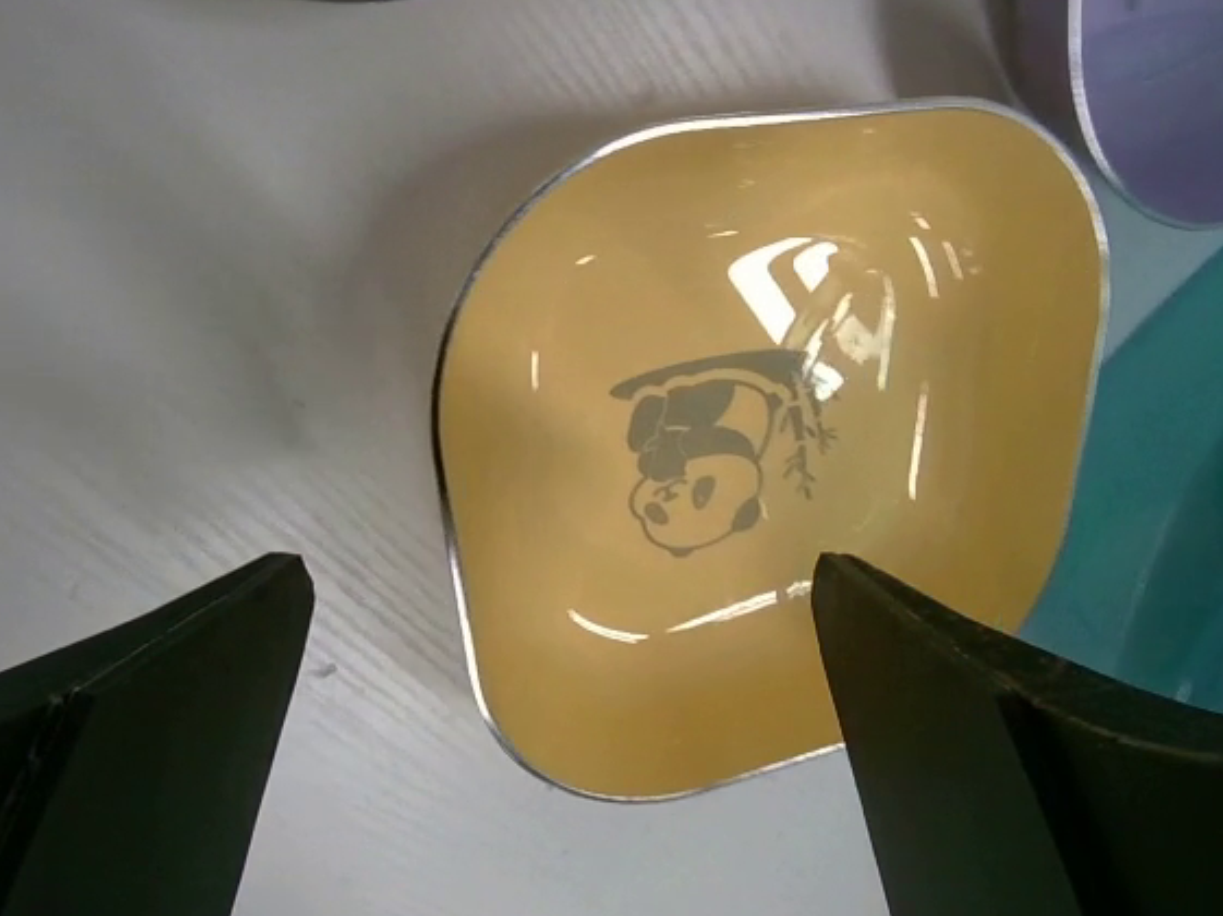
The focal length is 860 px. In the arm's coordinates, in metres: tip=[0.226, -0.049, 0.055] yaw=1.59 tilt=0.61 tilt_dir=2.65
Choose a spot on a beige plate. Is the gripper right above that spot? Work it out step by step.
Beige plate: at (761, 343)
Going straight down, the gripper lands at: (505, 490)
Error right in the picture ~ 0.063 m
Error up in the picture ~ 0.027 m
Picture right, in the arm's axes = (cos(yaw), sin(yaw)) = (cos(1.59), sin(1.59)) = (-0.019, 1.000)
Picture up, in the arm's axes = (-sin(yaw), cos(yaw)) = (-1.000, -0.019)
Move = error right * picture right + error up * picture up = 0.063 * (-0.019, 1.000) + 0.027 * (-1.000, -0.019) = (-0.028, 0.062) m
Target = tip + move = (0.226, -0.049) + (-0.028, 0.062) = (0.198, 0.013) m
Distance to move = sqrt((-0.028)**2 + 0.062**2) = 0.068 m
Lined up (within 0.02 m)? 0.068 >= 0.02, so no
